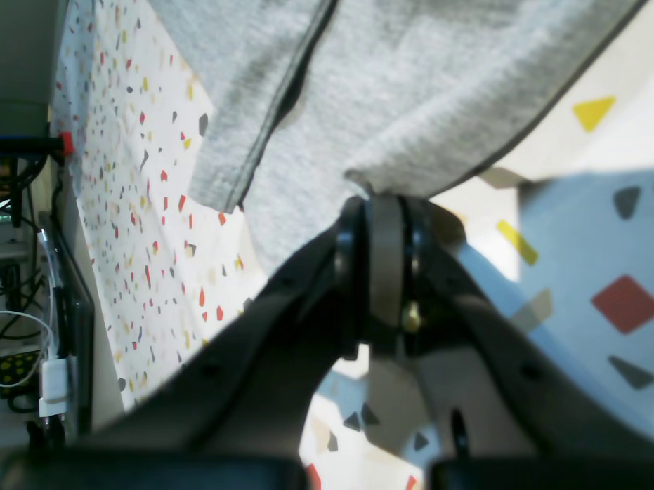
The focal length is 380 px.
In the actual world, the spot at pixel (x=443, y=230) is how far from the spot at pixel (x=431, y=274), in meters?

0.028 meters

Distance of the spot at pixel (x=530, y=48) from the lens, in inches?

3.3 inches

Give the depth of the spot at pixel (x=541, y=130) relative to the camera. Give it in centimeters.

8.8 centimeters

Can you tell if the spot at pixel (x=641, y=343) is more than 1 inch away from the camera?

yes

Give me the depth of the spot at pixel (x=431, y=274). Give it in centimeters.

8.5 centimeters

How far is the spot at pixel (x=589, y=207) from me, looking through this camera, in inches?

3.2 inches

